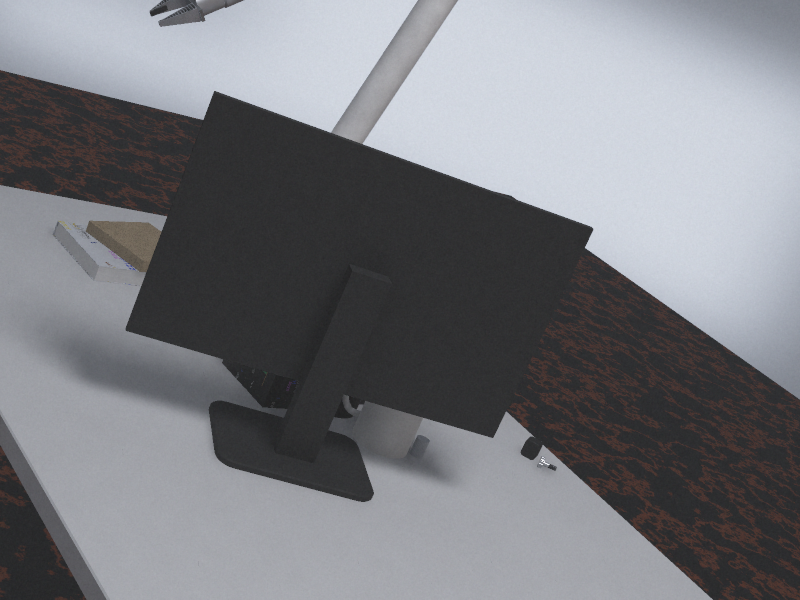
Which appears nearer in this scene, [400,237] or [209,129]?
[209,129]

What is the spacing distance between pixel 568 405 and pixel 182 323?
366.9 cm

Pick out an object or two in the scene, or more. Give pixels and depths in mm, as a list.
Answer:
- cap [419,446]: 1907 mm

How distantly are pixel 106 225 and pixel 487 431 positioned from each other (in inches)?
29.56

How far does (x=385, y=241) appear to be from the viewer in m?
1.66

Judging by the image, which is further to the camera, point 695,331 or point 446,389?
point 695,331

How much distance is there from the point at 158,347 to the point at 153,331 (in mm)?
258

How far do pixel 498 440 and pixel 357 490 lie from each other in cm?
44.3

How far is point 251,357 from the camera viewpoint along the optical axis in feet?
5.54

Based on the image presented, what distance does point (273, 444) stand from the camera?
1738 millimetres

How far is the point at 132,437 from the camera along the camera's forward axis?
162.4cm

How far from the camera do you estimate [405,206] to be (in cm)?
165.0

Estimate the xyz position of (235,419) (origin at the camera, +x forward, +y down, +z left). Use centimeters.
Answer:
(176.3, 16.0, 22.1)

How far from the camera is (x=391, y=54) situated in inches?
90.08

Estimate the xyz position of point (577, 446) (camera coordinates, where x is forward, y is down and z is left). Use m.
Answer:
(4.799, 0.535, -0.648)

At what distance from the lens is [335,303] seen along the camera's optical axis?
1666 mm

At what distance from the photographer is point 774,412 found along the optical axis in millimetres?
6304

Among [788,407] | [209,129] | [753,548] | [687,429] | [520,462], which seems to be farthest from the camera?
[788,407]
